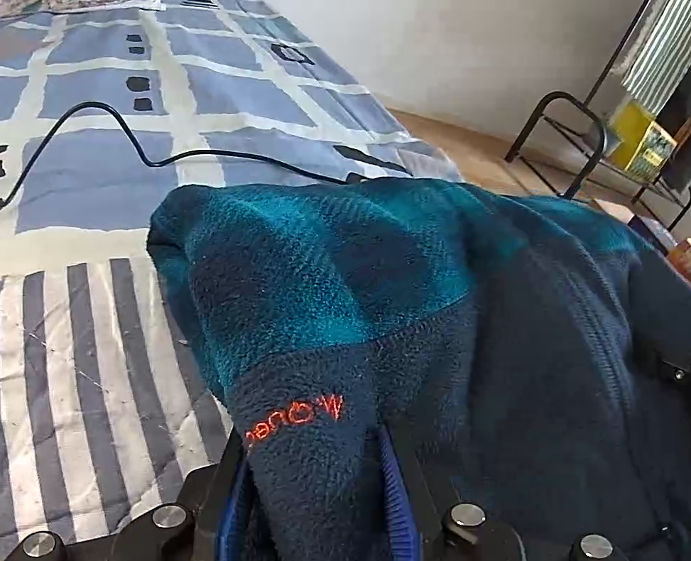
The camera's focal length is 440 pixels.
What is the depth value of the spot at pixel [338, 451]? 9.3 centimetres
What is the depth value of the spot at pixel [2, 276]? 18.0 centimetres
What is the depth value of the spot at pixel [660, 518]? 12.6 centimetres
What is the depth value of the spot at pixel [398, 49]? 127.1 centimetres
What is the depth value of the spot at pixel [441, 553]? 6.5 centimetres
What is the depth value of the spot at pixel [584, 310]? 17.4 centimetres
